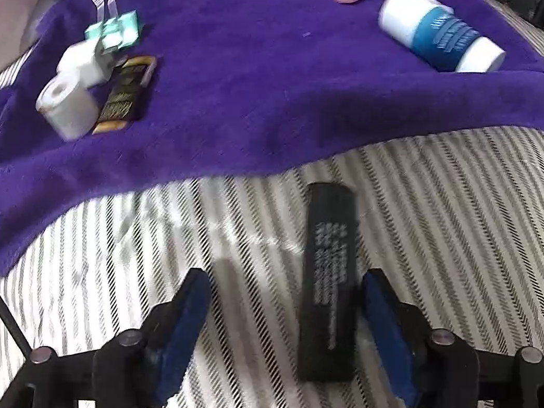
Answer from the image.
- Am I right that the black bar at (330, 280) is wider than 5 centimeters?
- No
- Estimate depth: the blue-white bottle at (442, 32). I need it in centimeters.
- 14.9 centimeters, roughly.
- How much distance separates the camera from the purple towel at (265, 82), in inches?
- Maybe 6.7 inches.
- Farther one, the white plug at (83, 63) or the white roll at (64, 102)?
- The white plug is the more distant one.
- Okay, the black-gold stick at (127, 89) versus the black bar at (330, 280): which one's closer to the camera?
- That's the black bar.
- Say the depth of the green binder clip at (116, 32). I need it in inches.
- Looks like 7.5 inches.
